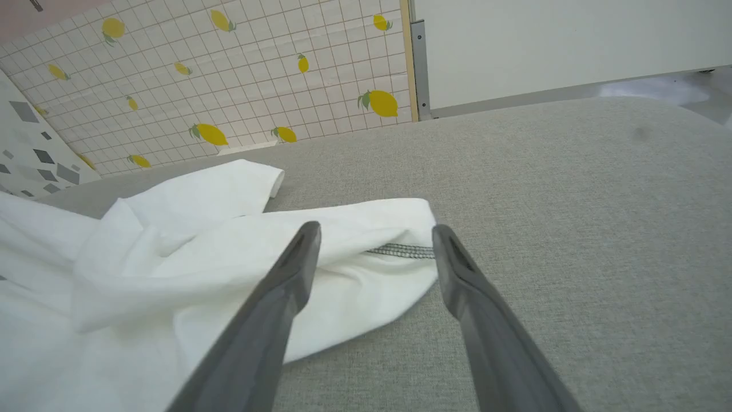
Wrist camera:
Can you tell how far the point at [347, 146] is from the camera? 13.9 in or so.
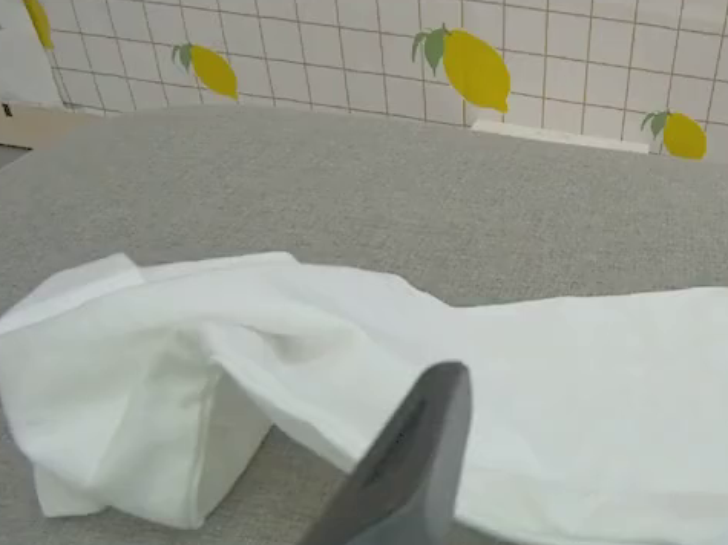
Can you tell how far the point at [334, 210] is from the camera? 13.7 in or so.
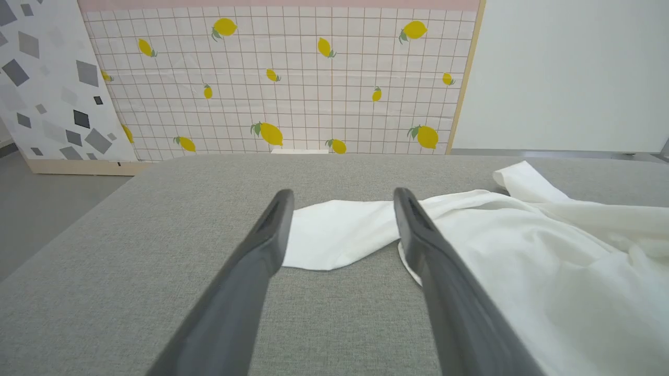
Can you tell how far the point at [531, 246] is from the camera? 8.7 in or so.
